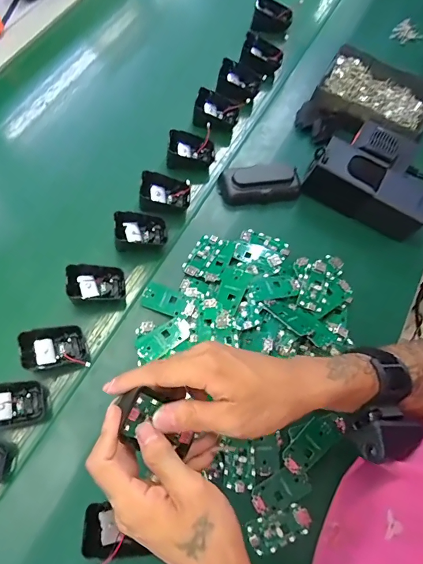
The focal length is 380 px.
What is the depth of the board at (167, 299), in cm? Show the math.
Edges: (142, 292), (184, 309)
Physical span ≈ 5.4 cm
Apparent span = √((184 - 142)² + (309 - 292)²) = 45 px
Depth = focal length · physical span / apparent span = 380 · 5.4 / 45 = 45.6 cm
